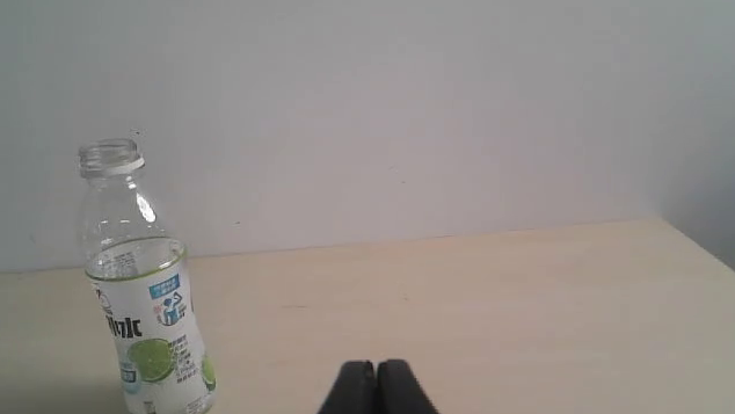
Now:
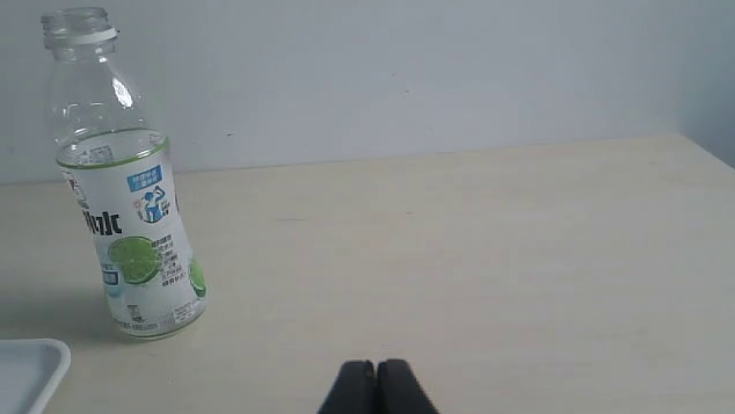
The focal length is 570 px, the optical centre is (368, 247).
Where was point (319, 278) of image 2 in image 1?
[323, 368]
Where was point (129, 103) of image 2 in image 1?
[152, 218]
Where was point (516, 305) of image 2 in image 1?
[510, 395]
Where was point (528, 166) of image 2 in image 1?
[519, 250]
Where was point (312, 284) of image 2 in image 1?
[316, 374]
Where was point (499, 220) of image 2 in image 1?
[492, 307]
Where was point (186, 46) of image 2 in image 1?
[199, 146]
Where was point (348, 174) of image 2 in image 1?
[349, 259]
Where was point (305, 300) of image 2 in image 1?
[310, 391]
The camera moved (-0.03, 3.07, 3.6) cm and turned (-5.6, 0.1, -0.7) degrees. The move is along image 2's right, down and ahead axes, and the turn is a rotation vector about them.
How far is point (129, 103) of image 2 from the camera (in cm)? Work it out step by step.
Match in image 1: (152, 218)
Lens distortion: small
With the camera's turn undone = (152, 218) rotated by (5.6, -0.1, 0.7) degrees = (149, 159)
Disparity in y = 159 - 103 = 56 px
Pixels from centre = 159 - 247 = -88 px
Depth = (focal length * move down - pixels from centre * move ahead) / disparity = (570 * 3.07 - (-88) * 3.6) / 56 = (1749.9 - (-316.8)) / 56 = 2066.7 / 56 = 36.9 cm
